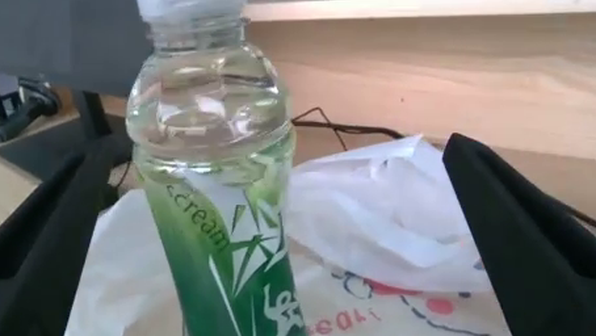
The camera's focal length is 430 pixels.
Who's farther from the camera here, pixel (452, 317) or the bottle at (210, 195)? pixel (452, 317)
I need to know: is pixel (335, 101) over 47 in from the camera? no
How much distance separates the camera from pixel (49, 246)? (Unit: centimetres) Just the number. 7.8
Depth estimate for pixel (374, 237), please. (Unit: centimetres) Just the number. 35.4
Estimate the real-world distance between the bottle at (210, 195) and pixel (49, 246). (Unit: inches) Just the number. 3.2
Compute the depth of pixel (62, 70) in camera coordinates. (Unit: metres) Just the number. 0.555
